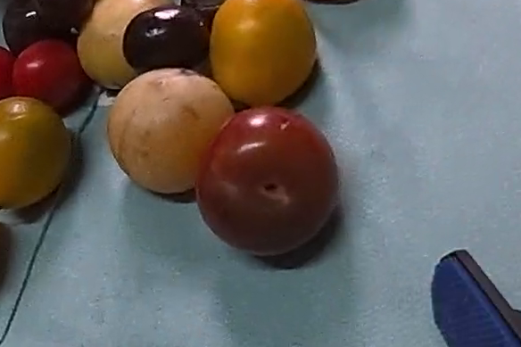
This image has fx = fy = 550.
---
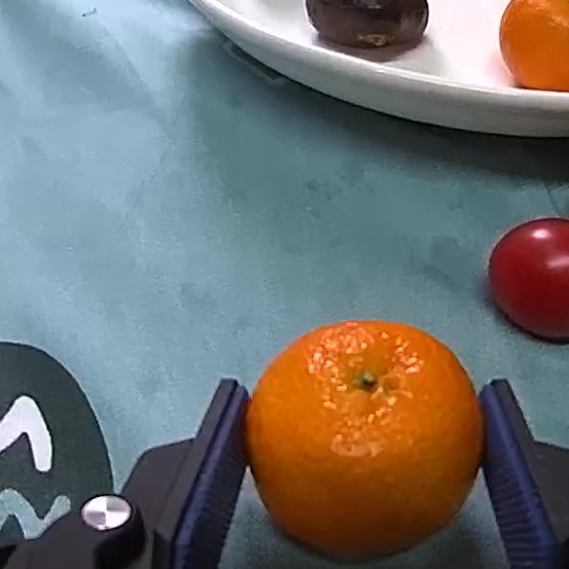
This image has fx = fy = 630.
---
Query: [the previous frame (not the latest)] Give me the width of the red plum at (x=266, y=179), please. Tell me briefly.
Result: The span of the red plum at (x=266, y=179) from edge to edge is 3.8 cm.
